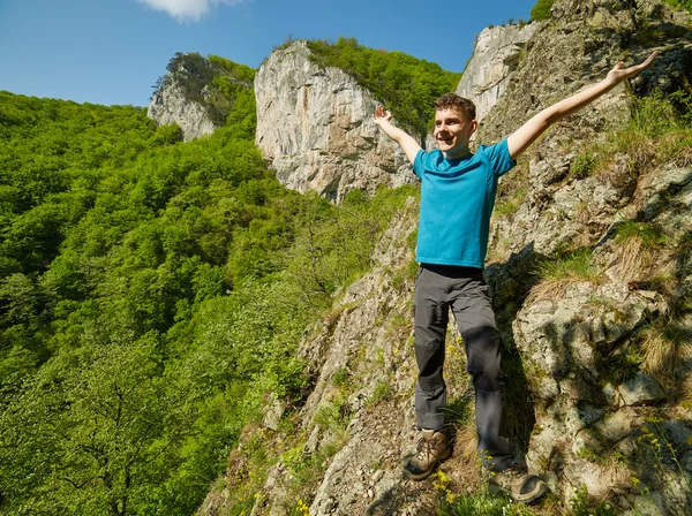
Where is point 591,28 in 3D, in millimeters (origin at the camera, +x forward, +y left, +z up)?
(5586, -4065, 3817)

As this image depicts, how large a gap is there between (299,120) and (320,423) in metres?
57.7

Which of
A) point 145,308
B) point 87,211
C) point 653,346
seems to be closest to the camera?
point 653,346

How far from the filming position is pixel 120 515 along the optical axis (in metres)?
15.2

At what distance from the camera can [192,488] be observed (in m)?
17.2

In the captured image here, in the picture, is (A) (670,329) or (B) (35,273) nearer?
(A) (670,329)

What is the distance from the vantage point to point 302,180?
185 ft

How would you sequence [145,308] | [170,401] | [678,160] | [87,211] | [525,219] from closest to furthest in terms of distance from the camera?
[678,160]
[525,219]
[170,401]
[145,308]
[87,211]

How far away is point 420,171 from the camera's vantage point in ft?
9.50

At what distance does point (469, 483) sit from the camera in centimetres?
246

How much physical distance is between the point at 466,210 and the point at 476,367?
1.13 metres

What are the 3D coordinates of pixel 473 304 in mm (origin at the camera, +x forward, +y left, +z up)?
(2453, -928, -340)

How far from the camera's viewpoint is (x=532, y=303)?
2930mm

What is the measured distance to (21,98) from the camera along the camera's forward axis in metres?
74.8

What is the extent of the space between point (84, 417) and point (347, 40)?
6982 cm

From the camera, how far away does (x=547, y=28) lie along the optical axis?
282 inches

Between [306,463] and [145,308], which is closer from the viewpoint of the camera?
[306,463]

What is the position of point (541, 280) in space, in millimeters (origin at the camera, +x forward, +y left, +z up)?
(3078, -1787, -206)

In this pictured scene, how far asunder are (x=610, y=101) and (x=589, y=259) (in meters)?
2.60

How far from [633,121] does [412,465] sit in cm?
416

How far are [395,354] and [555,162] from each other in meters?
3.09

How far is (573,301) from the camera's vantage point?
2.65m

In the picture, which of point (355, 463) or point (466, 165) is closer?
point (466, 165)
